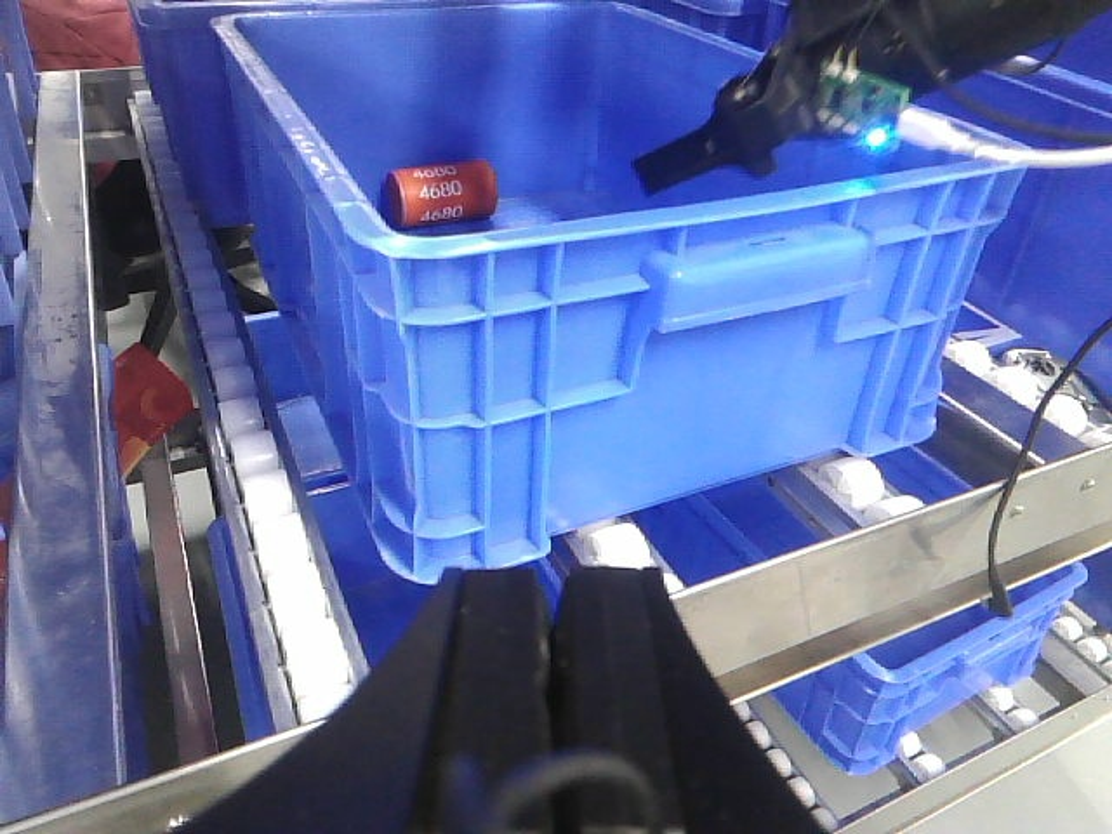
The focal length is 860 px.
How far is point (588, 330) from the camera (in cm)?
34.1
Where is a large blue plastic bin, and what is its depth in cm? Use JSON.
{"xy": [765, 287], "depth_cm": 35.5}
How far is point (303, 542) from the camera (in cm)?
37.9
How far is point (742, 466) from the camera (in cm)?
43.9
